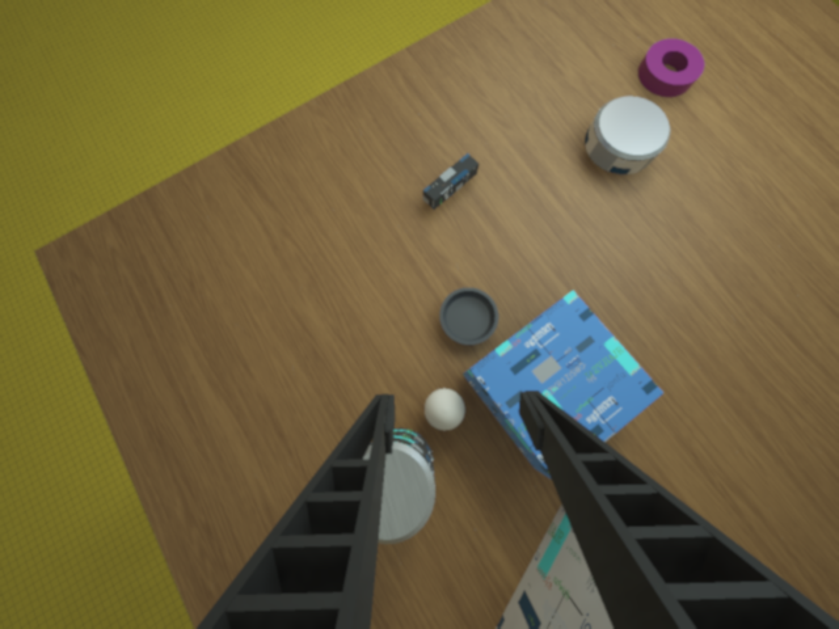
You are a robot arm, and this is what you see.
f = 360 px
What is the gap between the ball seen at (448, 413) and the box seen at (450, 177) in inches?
8.2 inches
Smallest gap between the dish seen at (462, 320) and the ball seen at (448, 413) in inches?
1.9 inches
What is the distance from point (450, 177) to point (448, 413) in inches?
10.3 inches
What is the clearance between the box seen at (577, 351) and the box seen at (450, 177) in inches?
6.8 inches
